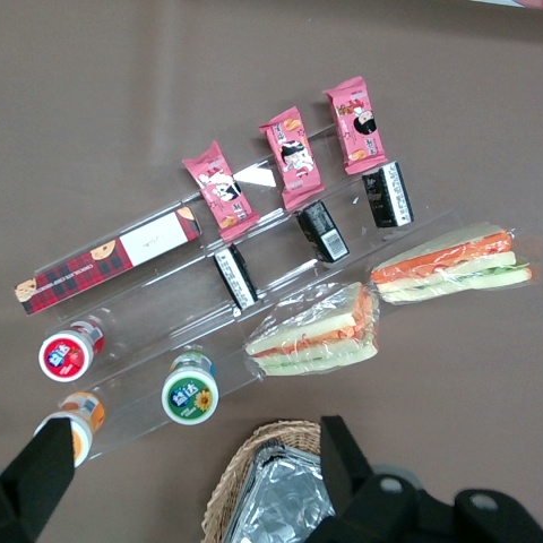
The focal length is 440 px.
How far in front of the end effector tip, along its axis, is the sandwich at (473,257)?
about 0.282 m

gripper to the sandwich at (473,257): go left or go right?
right

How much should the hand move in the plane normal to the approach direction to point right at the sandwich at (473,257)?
right 0.252 m; up 0.032 m

